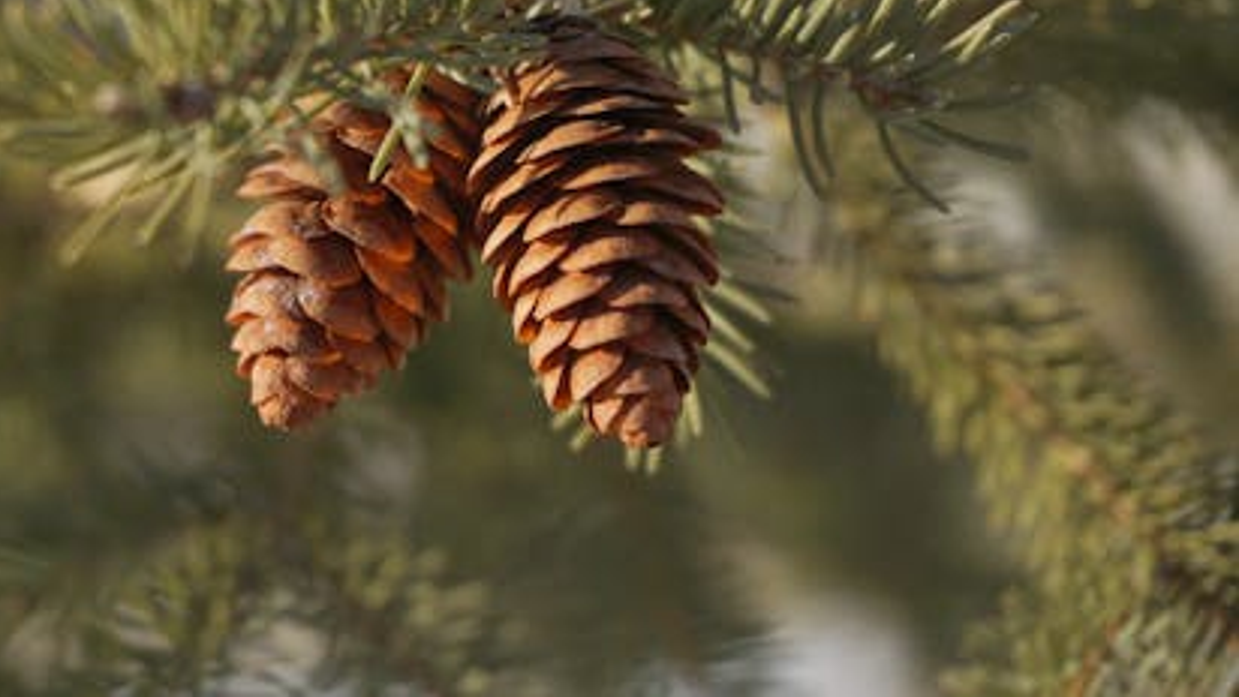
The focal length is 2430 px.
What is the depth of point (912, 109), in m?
0.265
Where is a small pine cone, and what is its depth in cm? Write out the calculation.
Position in the image: (599, 229)
Edges: (566, 22), (633, 446)
Apparent span = √((633 − 566)² + (446 − 22)²) = 429 px
Real span ≈ 4.7 cm
Depth = focal length × real span / apparent span = 2430 × 4.7 / 429 = 26.6 cm
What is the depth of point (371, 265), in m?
0.269
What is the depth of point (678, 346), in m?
0.263
